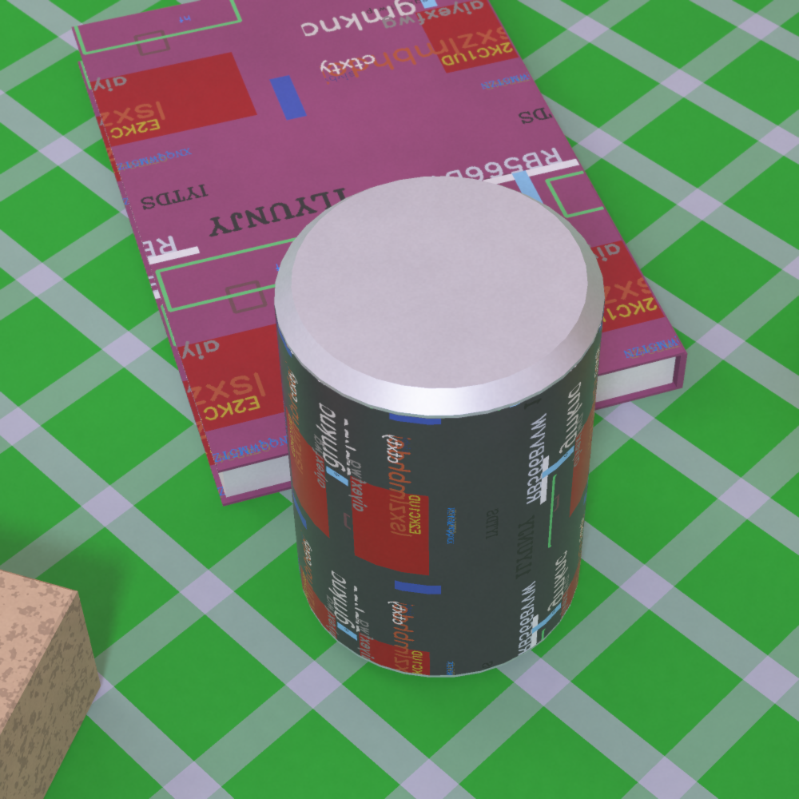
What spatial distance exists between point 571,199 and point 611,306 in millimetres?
45

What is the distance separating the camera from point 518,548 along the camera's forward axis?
0.455 metres

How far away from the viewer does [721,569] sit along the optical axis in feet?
1.684

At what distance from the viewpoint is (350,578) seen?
0.468m

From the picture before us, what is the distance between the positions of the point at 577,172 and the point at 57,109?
175mm

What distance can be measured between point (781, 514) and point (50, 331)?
218 mm

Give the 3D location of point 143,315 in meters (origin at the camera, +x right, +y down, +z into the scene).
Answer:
(-0.076, -0.025, 0.577)

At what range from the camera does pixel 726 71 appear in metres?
0.646

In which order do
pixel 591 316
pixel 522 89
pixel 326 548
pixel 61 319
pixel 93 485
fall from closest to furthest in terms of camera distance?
pixel 591 316, pixel 326 548, pixel 93 485, pixel 61 319, pixel 522 89

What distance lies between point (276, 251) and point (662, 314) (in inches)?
4.50

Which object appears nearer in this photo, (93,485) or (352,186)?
(93,485)

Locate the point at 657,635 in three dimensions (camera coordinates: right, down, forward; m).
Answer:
(0.067, 0.061, 0.500)

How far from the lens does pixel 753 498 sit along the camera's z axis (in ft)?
1.734

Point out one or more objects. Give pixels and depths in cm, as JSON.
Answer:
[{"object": "can", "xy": [439, 419], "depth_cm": 41.2}]

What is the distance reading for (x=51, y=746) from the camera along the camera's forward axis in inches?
18.42

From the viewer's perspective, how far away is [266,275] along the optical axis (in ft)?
1.854

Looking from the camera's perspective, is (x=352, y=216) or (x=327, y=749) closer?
(x=352, y=216)

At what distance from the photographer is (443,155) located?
59.8cm
